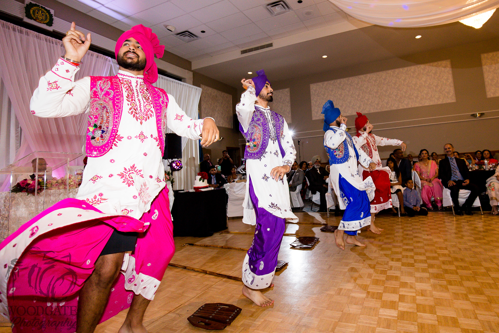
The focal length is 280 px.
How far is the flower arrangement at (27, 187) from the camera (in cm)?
233.4
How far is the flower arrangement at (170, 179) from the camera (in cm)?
597.3
